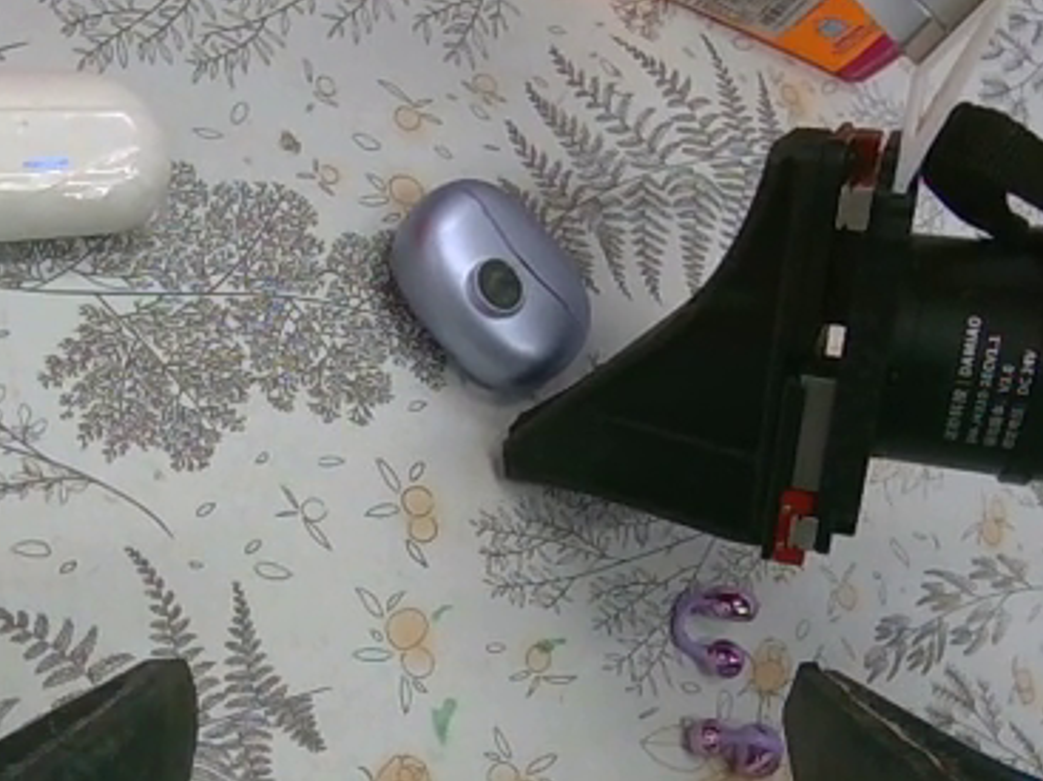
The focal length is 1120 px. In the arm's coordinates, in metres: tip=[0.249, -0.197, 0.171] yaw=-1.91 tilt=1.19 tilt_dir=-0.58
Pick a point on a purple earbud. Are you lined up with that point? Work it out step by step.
Purple earbud: at (746, 745)
Going straight down, the gripper lands at: (178, 758)
Gap right in the picture: about 0.175 m
Gap up in the picture: about 0.011 m
Picture right, in the arm's axes = (cos(yaw), sin(yaw)) = (cos(-1.91), sin(-1.91)) = (-0.333, -0.943)
Picture up, in the arm's axes = (-sin(yaw), cos(yaw)) = (0.943, -0.333)
Move = gap right * picture right + gap up * picture up = 0.175 * (-0.333, -0.943) + 0.011 * (0.943, -0.333) = (-0.048, -0.169) m
New position = tip + move = (0.249, -0.197) + (-0.048, -0.169) = (0.201, -0.366) m
Length of the move = sqrt((-0.048)^2 + (-0.169)^2) = 0.176 m
Lined up (within 0.02 m)? 0.176 >= 0.02, so no
